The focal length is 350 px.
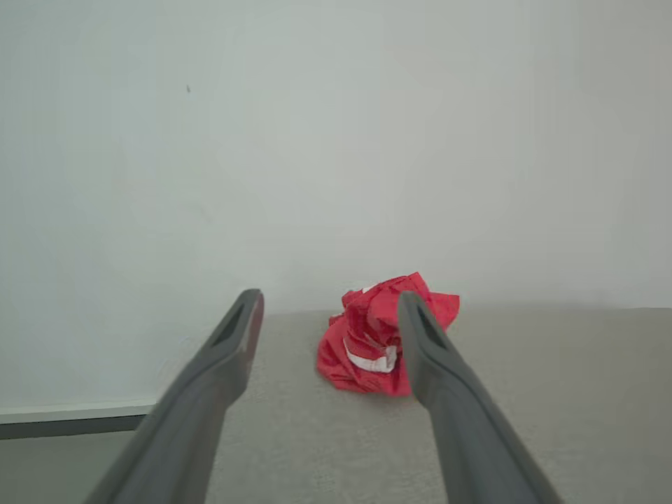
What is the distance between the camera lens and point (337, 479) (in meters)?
0.24

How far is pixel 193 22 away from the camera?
0.42 metres

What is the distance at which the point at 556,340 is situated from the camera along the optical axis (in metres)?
0.46

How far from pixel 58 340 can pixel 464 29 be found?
0.78 metres

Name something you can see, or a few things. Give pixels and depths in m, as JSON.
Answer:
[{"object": "crumpled red garment", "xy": [381, 344], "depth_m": 0.303}, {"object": "grey seat", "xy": [586, 391], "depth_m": 0.353}, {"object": "wall", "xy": [335, 139], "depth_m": 0.521}]

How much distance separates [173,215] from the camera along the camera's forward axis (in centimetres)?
49.6

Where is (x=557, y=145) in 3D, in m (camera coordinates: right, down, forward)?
(0.406, -0.195, 0.632)

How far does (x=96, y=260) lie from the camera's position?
487mm

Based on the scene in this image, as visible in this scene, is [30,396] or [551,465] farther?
[30,396]

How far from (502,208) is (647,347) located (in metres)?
0.32

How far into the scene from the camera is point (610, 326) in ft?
1.71

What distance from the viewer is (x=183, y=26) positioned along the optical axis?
418 millimetres

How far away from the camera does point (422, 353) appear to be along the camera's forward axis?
8.1cm

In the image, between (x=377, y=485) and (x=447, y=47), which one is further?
(x=447, y=47)

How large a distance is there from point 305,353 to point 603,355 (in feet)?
1.29

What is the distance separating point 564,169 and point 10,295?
3.143 ft

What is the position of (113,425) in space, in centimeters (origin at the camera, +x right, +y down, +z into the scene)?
(-41.4, 32.1, 59.3)

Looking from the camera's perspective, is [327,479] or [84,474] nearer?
[327,479]
